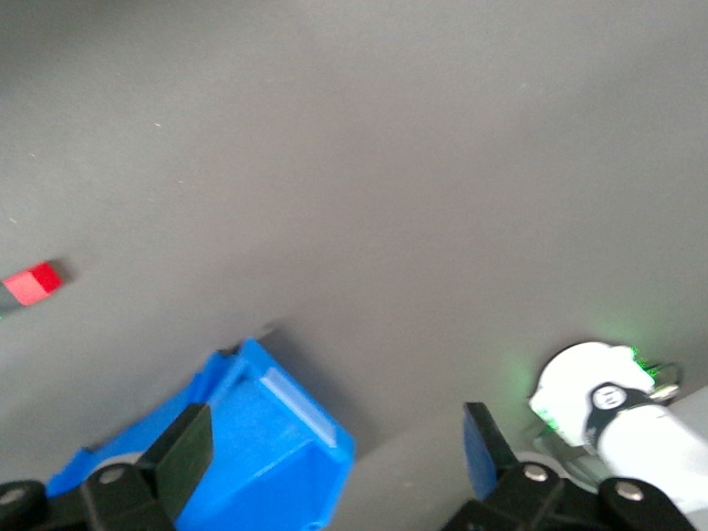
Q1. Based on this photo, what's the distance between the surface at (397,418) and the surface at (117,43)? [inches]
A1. roughly 25.9in

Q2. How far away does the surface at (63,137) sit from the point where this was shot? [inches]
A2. roughly 19.5in

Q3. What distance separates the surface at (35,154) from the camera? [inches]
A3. roughly 19.6in

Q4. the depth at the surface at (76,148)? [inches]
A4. roughly 19.7in

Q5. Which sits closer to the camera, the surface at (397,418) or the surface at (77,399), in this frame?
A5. the surface at (77,399)

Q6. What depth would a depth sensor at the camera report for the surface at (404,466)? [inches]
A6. roughly 30.4in

